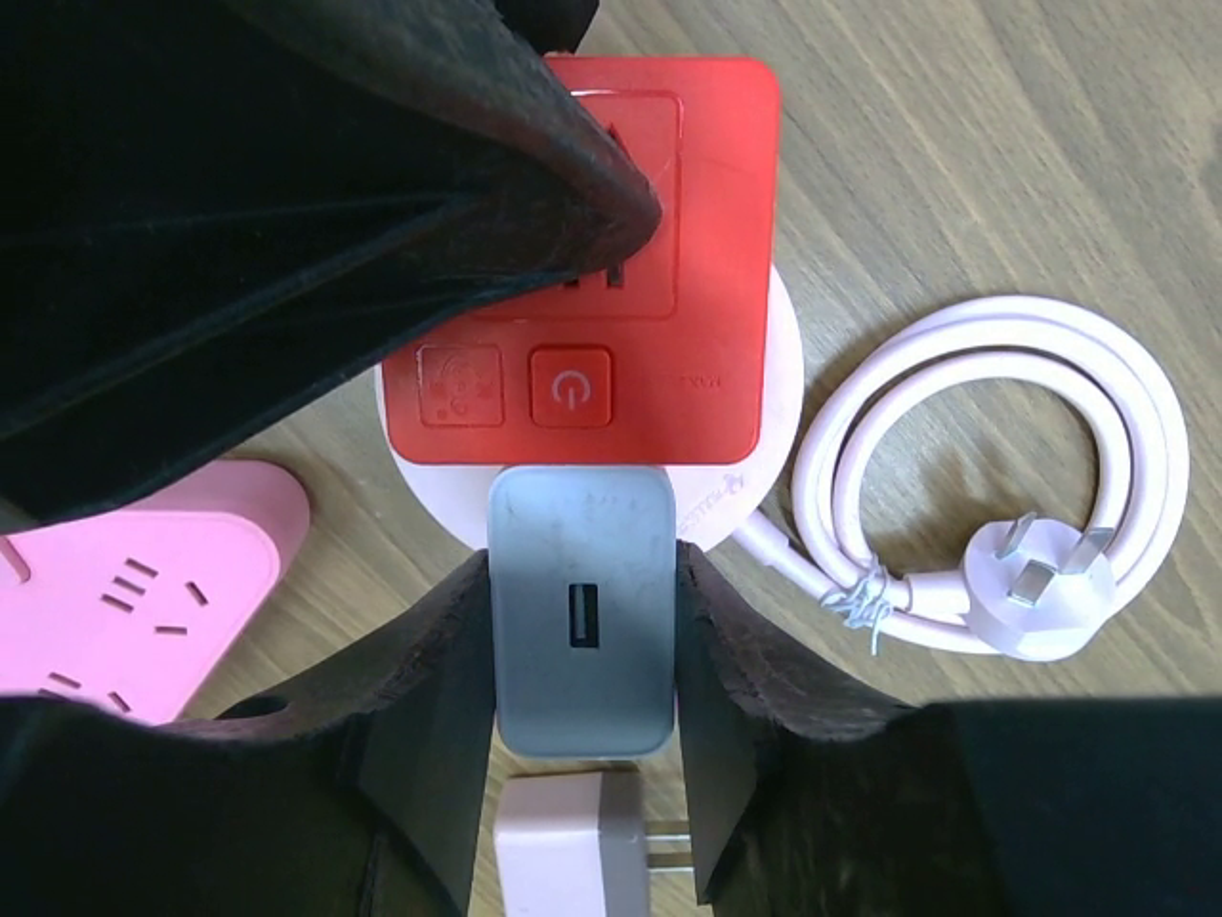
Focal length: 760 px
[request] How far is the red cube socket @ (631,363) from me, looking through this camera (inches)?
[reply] 4.5 inches
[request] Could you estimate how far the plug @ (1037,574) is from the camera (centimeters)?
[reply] 18.4 centimeters
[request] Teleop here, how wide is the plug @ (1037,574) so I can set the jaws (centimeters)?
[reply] 3.6 centimeters
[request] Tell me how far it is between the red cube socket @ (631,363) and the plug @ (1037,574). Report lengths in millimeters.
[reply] 131 millimeters
